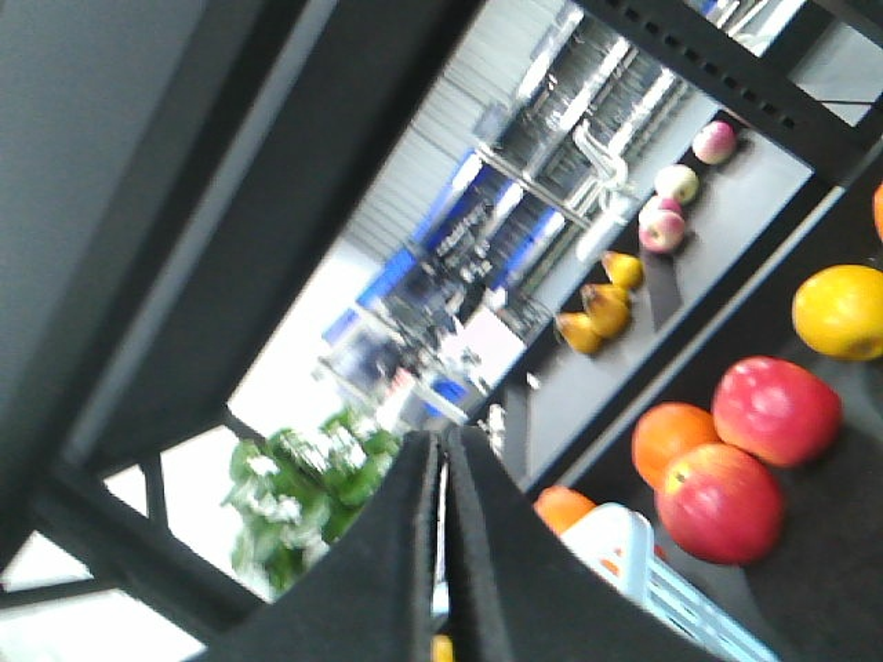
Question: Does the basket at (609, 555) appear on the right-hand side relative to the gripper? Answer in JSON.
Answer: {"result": true}

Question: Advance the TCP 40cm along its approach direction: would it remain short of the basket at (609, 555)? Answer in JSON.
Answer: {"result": false}

